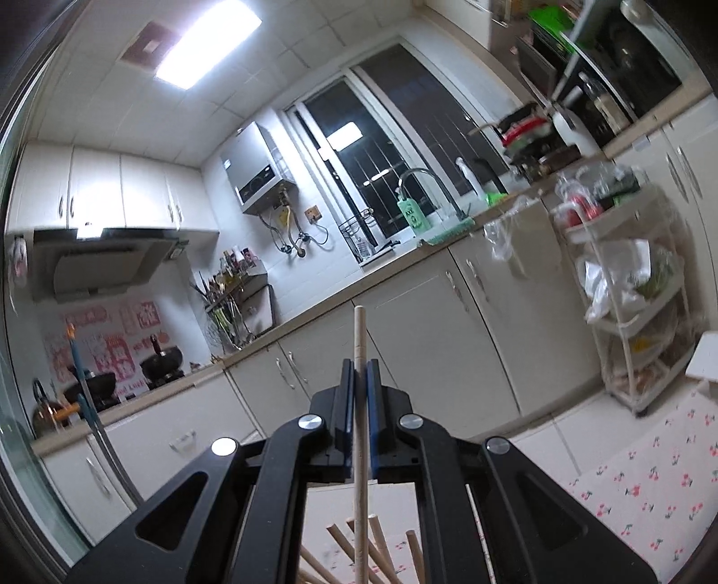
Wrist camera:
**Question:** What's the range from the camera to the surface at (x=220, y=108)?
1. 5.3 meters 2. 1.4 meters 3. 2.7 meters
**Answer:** 2

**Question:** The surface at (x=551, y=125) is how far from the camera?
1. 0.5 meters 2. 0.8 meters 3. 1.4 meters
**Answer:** 2

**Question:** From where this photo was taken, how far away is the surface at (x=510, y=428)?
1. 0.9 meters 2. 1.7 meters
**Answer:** 1

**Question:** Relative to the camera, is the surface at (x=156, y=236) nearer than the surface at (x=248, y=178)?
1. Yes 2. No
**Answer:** 1

